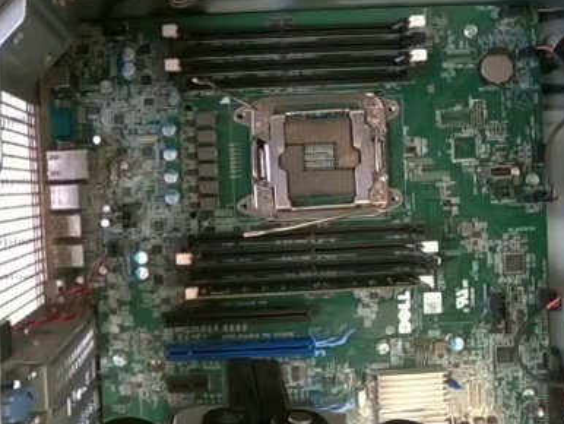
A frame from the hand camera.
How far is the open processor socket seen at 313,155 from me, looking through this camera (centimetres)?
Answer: 35.8 centimetres.
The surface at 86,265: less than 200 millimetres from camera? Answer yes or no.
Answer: No.
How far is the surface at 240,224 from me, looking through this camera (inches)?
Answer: 14.0 inches.
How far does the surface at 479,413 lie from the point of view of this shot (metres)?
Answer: 0.382 metres.
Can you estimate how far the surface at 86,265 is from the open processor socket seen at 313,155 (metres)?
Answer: 0.154 metres.
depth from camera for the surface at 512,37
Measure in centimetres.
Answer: 37.4 centimetres.
